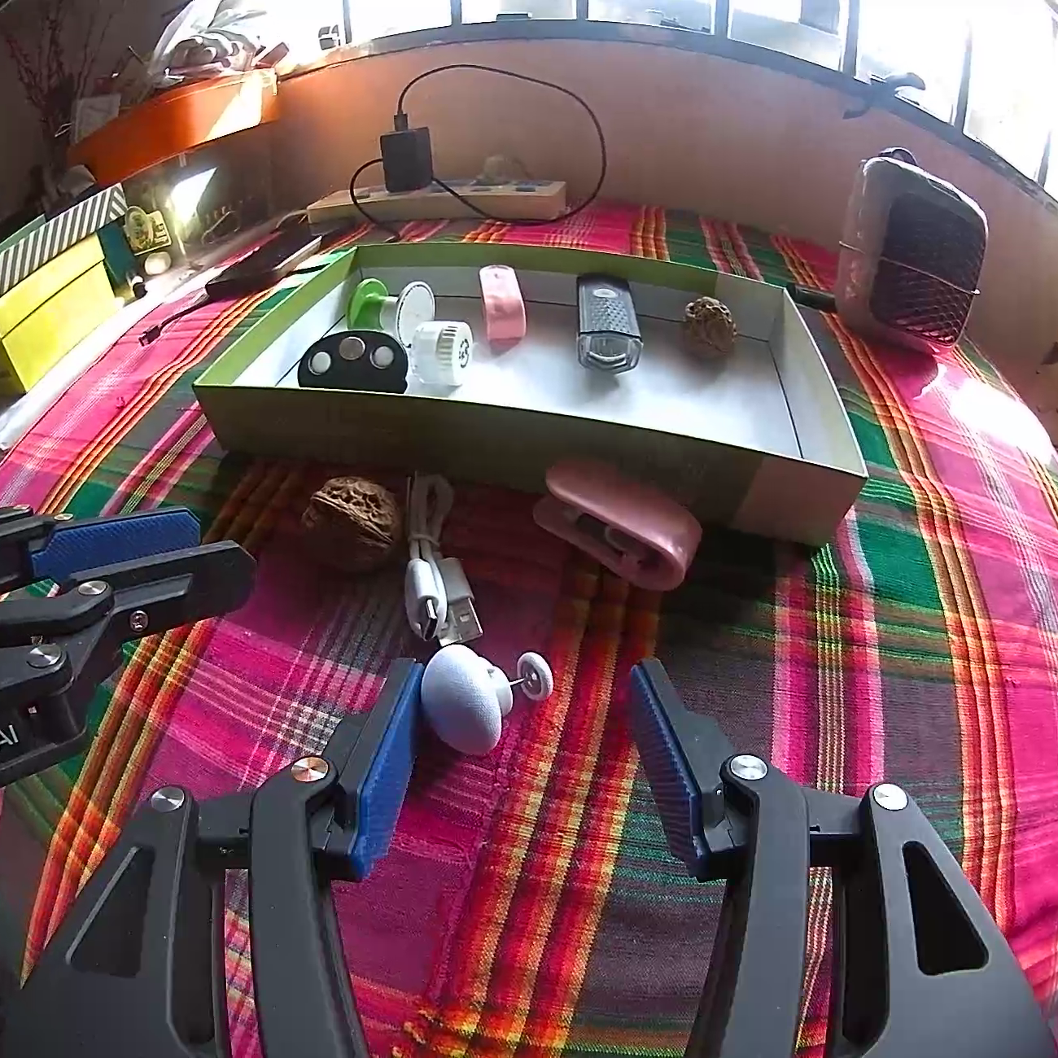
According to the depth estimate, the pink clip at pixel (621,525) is 13 centimetres from the camera.
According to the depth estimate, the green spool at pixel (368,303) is 21 centimetres from the camera.
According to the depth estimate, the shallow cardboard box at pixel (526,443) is 15 centimetres from the camera.
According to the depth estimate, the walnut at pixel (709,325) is 20 centimetres from the camera.
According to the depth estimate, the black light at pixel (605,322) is 20 centimetres from the camera.
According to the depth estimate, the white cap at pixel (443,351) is 18 centimetres from the camera.
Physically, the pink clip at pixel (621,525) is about 5 centimetres in length.
